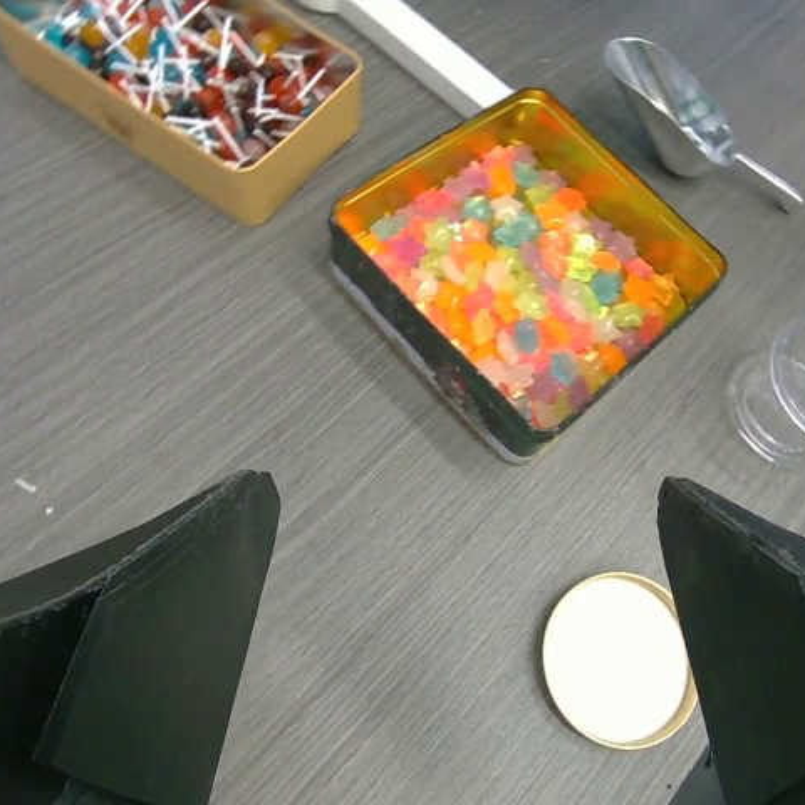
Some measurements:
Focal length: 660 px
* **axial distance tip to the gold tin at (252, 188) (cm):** 24.4
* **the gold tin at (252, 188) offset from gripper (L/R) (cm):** left by 12.0
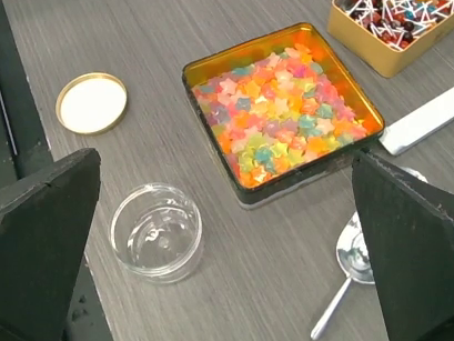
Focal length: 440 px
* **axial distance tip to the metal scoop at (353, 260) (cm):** 7.0
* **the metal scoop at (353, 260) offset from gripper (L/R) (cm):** right by 11.6
